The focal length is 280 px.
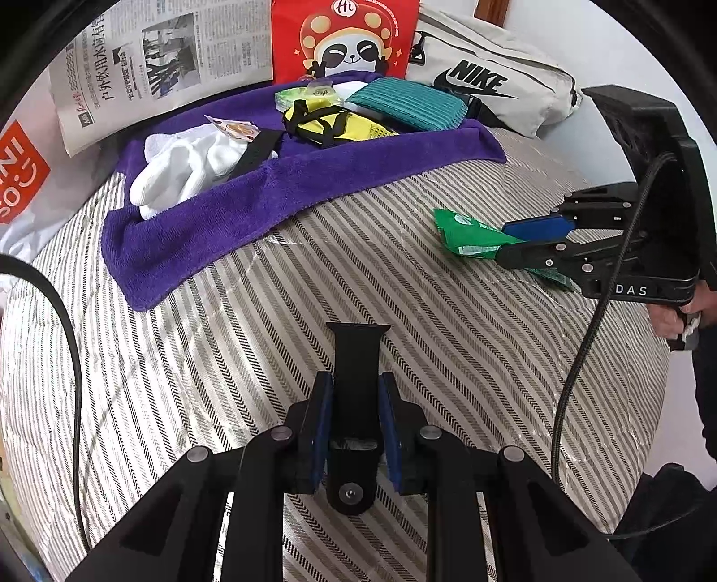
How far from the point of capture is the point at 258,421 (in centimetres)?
11.5

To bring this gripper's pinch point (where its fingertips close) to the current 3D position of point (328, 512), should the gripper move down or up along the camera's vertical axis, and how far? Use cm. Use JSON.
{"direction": "down", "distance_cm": 5.3}

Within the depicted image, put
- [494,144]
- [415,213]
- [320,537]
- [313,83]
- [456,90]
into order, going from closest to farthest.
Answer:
[320,537] < [415,213] < [313,83] < [494,144] < [456,90]

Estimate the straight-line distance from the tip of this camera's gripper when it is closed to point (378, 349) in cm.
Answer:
2.0

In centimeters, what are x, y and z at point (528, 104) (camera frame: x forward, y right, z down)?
(29.5, 29.5, -34.9)

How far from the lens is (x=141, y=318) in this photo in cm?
13.2

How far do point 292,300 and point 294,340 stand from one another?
0.92 inches

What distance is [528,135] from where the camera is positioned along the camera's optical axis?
355 millimetres

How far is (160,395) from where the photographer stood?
11.4cm

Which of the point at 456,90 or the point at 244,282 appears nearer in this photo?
the point at 244,282

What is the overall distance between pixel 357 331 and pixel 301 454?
7.6 cm

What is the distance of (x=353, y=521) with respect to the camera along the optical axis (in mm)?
94

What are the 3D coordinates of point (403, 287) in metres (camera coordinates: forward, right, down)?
(0.159, 0.029, -0.014)

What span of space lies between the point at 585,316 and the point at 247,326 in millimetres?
240

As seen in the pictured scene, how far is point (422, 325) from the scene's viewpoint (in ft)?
0.483

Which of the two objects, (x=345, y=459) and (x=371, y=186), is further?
(x=371, y=186)

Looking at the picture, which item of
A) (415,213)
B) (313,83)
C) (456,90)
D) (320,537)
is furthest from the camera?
(456,90)

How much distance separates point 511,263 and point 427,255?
2.38 inches

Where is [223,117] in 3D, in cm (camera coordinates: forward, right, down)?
(23.6, -15.3, -22.6)

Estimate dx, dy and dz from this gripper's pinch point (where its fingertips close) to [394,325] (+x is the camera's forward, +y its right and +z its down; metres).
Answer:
(0.015, 0.022, -0.027)

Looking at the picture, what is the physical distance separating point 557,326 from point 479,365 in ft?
0.255

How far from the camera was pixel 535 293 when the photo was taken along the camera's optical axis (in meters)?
0.168

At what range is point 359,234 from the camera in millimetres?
176

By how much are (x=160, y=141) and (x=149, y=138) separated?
0.056 feet

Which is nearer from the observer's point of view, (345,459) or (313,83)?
(345,459)

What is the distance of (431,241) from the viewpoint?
18.0 cm

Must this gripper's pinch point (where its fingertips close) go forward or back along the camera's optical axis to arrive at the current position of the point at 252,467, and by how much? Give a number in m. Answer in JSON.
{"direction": "back", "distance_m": 0.070}
